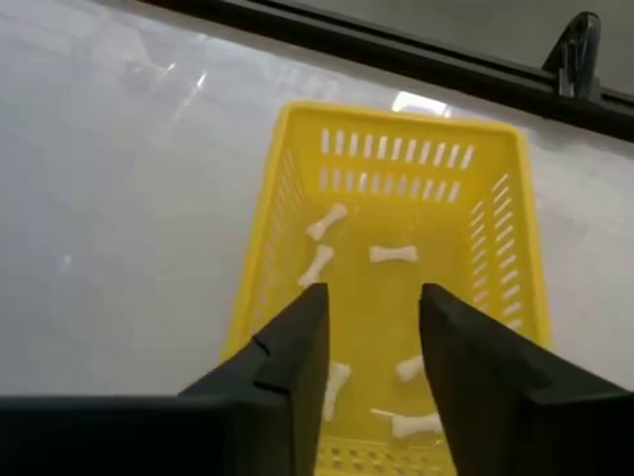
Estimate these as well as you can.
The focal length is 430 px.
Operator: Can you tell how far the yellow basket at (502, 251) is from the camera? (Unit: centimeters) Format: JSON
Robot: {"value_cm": 18.6}
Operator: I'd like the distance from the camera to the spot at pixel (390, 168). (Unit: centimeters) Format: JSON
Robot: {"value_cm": 21.7}
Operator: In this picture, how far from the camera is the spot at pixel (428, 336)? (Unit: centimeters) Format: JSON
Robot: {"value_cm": 9.6}
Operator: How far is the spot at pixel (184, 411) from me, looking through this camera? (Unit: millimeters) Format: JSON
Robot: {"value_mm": 35}
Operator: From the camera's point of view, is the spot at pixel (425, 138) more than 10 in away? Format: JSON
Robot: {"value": false}
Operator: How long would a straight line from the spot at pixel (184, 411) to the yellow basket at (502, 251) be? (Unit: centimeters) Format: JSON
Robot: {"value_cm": 17.7}
